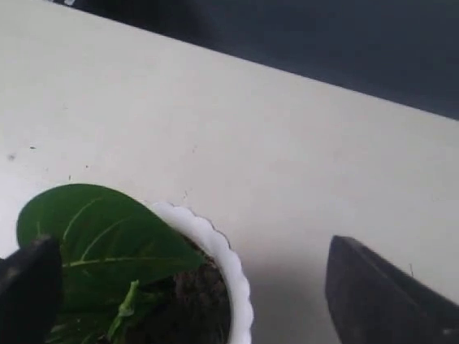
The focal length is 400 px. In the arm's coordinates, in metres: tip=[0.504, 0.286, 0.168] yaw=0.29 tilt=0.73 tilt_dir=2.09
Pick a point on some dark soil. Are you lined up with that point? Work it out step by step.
Dark soil: at (184, 336)
Going straight down, the gripper lands at: (231, 283)
Gap right in the picture ~ -0.030 m
Gap up in the picture ~ -0.028 m
Picture right, in the arm's axes = (cos(yaw), sin(yaw)) = (cos(0.29), sin(0.29)) = (0.958, 0.286)
Picture up, in the arm's axes = (-sin(yaw), cos(yaw)) = (-0.286, 0.958)
Move = gap right * picture right + gap up * picture up = -0.030 * (0.958, 0.286) + (-0.028) * (-0.286, 0.958) = (-0.021, -0.035) m
New position = tip + move = (0.504, 0.286) + (-0.021, -0.035) = (0.483, 0.251) m
Length of the move = sqrt((-0.021)**2 + (-0.035)**2) = 0.041 m
Lined up (within 0.02 m)? 0.041 >= 0.02, so no
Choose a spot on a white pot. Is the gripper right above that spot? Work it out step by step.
White pot: at (179, 218)
Going straight down, the gripper lands at: (231, 283)
Gap right in the picture ~ -0.031 m
Gap up in the picture ~ 0.037 m
Picture right, in the arm's axes = (cos(yaw), sin(yaw)) = (cos(0.29), sin(0.29)) = (0.958, 0.286)
Picture up, in the arm's axes = (-sin(yaw), cos(yaw)) = (-0.286, 0.958)
Move = gap right * picture right + gap up * picture up = -0.031 * (0.958, 0.286) + 0.037 * (-0.286, 0.958) = (-0.040, 0.027) m
New position = tip + move = (0.504, 0.286) + (-0.040, 0.027) = (0.464, 0.313) m
Length of the move = sqrt((-0.040)**2 + 0.027**2) = 0.048 m
Lined up (within 0.02 m)? 0.048 >= 0.02, so no
